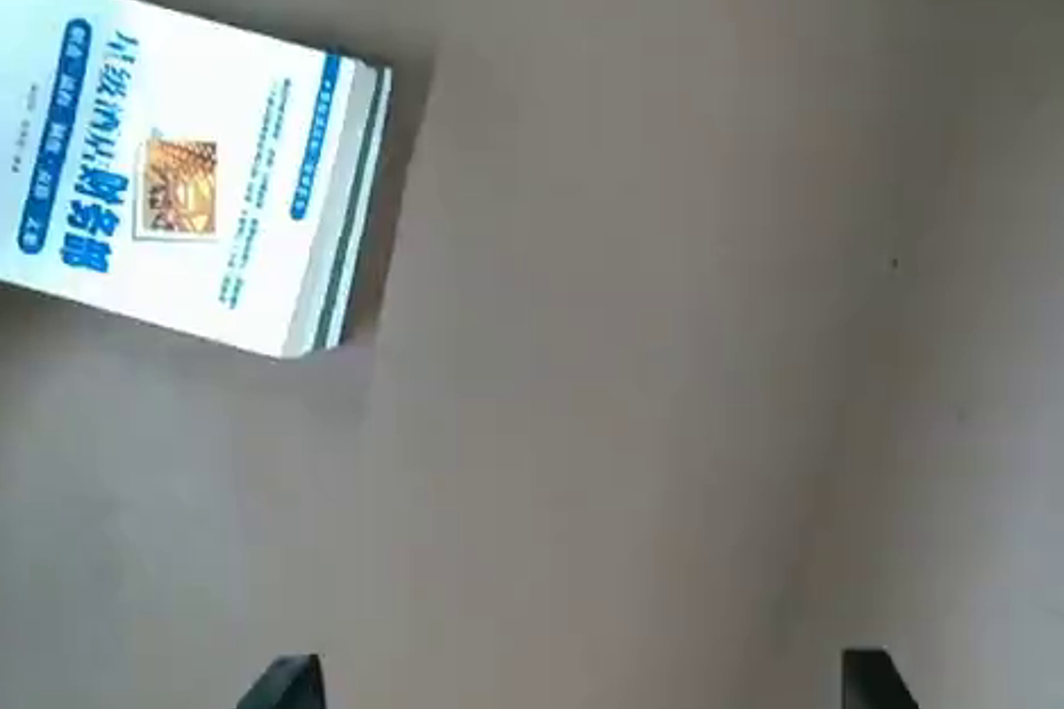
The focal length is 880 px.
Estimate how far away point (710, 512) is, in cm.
53.6
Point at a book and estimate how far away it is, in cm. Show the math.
Location: (144, 162)
Endpoints: (98, 304), (178, 13)
Apparent size = sqrt((178 - 98)**2 + (304 - 13)**2) = 302 px
Actual size ~ 16.5 cm
Depth = focal length * actual size / apparent size = 880 * 16.5 / 302 = 48.1 cm
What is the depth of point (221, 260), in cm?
47.9
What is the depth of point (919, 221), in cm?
51.2
